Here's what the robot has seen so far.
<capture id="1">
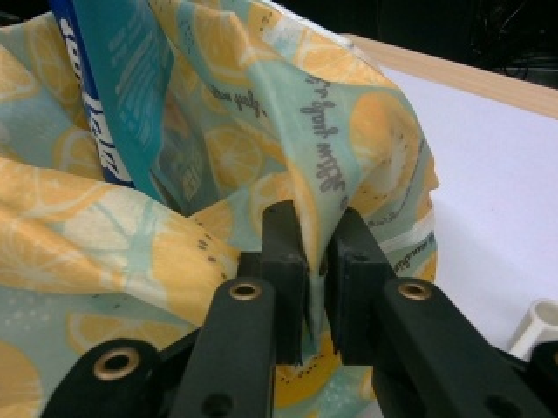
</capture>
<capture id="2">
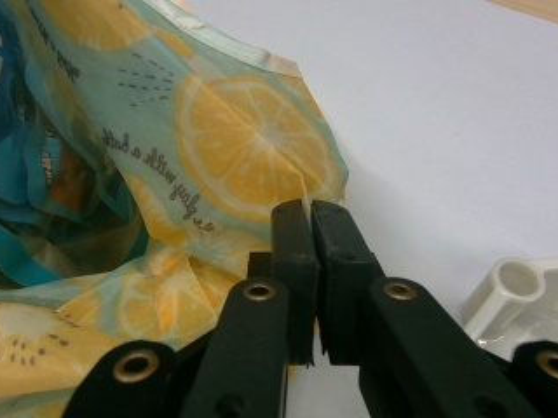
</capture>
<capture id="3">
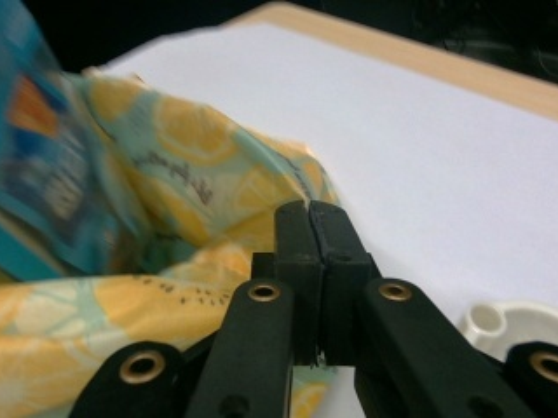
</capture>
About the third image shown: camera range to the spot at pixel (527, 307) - 0.17 metres
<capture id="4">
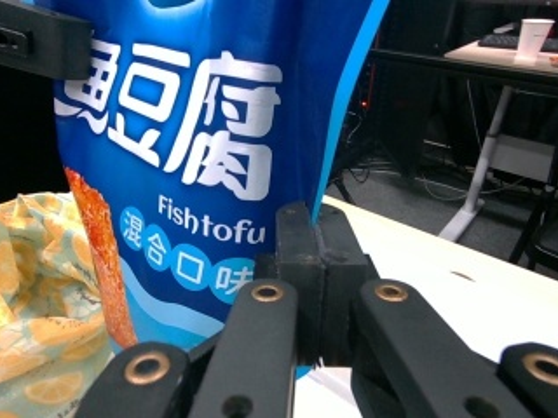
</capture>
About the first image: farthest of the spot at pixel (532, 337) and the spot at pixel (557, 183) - the spot at pixel (557, 183)
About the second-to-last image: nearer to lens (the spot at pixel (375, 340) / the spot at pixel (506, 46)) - the spot at pixel (375, 340)
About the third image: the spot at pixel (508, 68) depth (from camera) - 1.51 metres
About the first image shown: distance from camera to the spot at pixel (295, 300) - 0.08 metres
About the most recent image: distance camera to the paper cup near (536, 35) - 1.07 metres
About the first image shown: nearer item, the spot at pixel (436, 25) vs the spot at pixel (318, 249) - the spot at pixel (318, 249)
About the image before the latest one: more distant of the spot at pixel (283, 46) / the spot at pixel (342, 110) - the spot at pixel (283, 46)
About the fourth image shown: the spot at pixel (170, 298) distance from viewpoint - 0.16 metres
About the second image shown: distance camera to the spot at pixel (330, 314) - 0.08 metres
